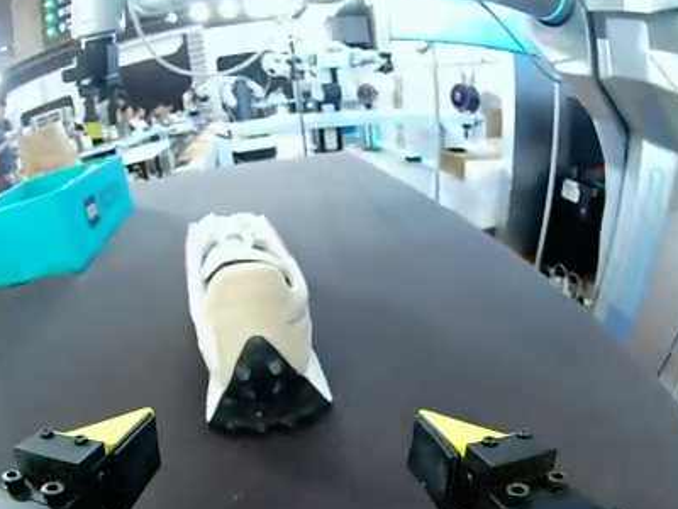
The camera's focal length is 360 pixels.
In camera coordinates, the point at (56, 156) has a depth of 5.6 feet.
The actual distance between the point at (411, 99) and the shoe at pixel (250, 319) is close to 16.3 feet.
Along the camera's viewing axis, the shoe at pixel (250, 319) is 0.7 feet out.
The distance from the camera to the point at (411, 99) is 14.9 feet.
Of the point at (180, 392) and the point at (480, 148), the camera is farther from the point at (480, 148).
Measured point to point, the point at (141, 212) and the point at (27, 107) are 18.9 feet apart.
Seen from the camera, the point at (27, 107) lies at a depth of 12.2 feet.
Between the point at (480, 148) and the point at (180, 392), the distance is 7.4 feet.
